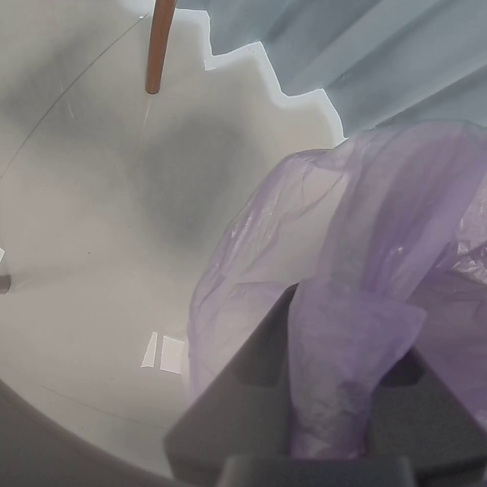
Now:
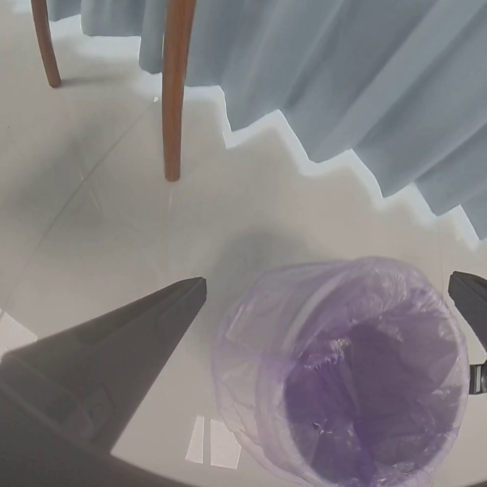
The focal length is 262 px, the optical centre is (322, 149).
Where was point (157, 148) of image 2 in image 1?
[140, 63]
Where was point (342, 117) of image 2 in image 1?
[317, 56]
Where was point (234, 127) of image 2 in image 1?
[215, 52]
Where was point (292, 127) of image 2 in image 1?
[269, 59]
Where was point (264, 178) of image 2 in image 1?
[237, 103]
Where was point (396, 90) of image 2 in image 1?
[371, 40]
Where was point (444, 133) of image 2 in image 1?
[408, 89]
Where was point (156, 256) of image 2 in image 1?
[131, 162]
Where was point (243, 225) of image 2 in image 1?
[212, 143]
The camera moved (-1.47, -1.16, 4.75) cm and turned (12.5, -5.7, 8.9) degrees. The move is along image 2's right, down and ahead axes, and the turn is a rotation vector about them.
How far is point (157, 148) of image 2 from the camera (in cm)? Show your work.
Match in image 1: (140, 63)
Lens distortion: too large to triangulate
Estimated depth: about 44.5 cm
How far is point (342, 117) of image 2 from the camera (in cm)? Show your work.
Match in image 1: (317, 56)
Lens distortion: small
Without the rotation = (317, 56) rotated by (-12.5, 5.7, -8.9) degrees = (333, 116)
Parallax in x = 333 - 342 = -9 px, too small to triangulate
Estimated depth: about 48.7 cm
